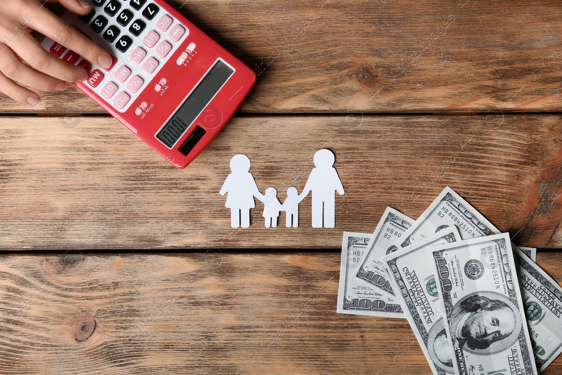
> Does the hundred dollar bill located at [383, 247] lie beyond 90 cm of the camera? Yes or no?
No
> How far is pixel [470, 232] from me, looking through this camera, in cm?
Approx. 38.1 cm
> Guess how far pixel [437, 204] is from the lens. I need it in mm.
Approx. 378 mm
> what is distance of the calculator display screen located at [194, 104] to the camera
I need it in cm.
Approx. 35.3 cm
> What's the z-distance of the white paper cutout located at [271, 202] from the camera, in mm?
Approx. 378 mm
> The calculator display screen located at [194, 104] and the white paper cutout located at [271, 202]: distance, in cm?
Approx. 10.3 cm
